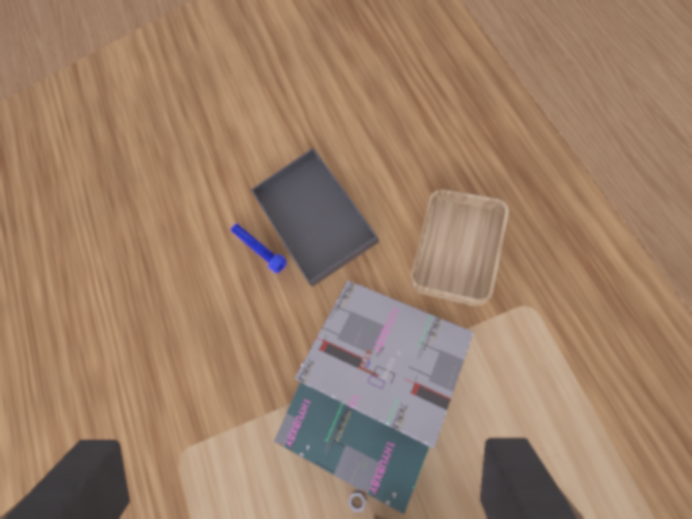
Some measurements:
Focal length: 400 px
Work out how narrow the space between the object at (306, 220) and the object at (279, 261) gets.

Around 0.2 inches

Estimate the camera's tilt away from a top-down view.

Around 18 deg

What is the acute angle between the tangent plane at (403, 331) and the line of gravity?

Around 73 deg

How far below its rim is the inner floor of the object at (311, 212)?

Around 0.4 inches

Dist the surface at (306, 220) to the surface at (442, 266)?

Around 4.1 inches

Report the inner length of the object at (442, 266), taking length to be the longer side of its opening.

Around 2.6 inches

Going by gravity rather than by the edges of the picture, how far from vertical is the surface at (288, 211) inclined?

Around 90 deg

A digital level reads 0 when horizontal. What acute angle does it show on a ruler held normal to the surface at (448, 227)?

Around 90 deg

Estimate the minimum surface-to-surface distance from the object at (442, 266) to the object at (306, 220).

Around 1.1 inches

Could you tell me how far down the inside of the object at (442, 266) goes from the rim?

Around 0.5 inches

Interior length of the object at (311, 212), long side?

Around 3.3 inches

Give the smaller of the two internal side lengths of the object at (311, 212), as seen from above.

Around 2.1 inches

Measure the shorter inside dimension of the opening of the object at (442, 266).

Around 1.8 inches

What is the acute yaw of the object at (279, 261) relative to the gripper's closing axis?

Around 40 deg

